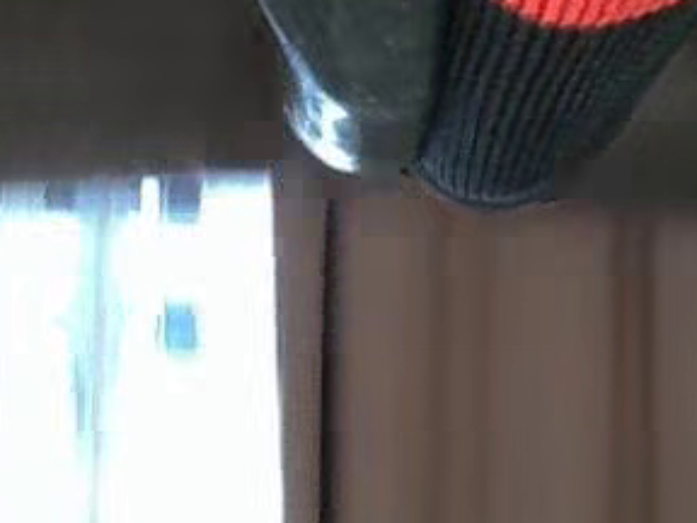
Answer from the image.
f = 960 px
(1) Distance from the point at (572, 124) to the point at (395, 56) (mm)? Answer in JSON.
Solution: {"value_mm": 16}
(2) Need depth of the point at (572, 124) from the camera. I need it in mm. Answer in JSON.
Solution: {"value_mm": 76}
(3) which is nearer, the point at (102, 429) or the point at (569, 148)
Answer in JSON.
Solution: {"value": "point at (569, 148)"}
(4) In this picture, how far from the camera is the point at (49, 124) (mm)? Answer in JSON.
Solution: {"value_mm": 990}
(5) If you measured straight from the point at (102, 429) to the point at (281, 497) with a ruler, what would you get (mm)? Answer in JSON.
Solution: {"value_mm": 239}
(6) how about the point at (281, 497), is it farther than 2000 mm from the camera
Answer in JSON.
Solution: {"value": false}
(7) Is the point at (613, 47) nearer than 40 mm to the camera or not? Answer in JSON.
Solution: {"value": false}
